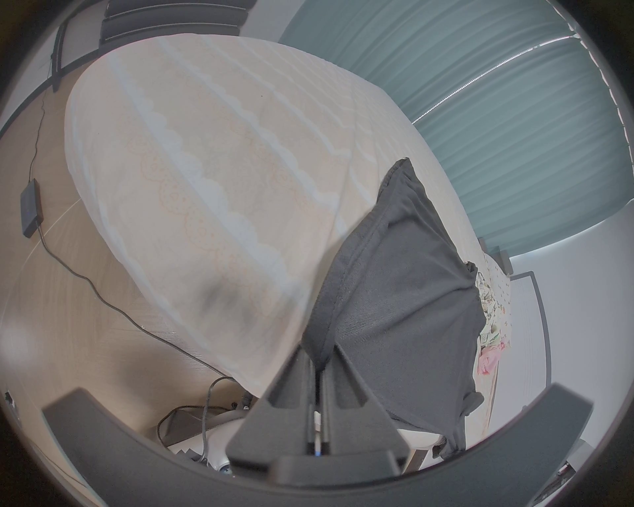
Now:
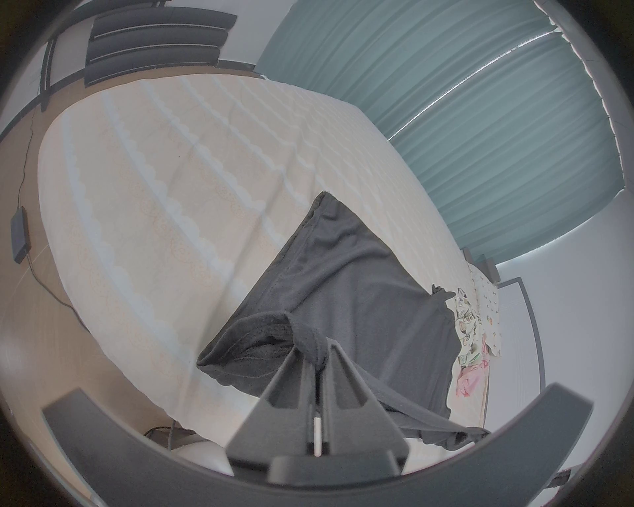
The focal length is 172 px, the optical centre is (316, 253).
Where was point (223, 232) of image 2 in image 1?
[319, 170]
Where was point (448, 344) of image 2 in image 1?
[477, 320]
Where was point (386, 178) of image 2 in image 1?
[420, 158]
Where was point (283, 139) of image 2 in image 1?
[341, 105]
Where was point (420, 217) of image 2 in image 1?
[448, 199]
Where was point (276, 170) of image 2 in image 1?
[346, 129]
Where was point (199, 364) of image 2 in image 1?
[313, 302]
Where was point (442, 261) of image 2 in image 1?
[467, 244]
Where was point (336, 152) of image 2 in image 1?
[381, 126]
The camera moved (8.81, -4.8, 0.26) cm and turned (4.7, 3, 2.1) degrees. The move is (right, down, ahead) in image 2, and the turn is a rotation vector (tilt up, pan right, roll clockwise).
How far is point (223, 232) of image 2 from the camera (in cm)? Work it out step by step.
Same point in image 1: (319, 170)
Lens distortion: too large to triangulate
Depth by eye: about 16.4 cm
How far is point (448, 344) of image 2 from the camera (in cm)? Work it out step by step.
Same point in image 1: (477, 320)
Lens distortion: too large to triangulate
Depth by eye: about 37.3 cm
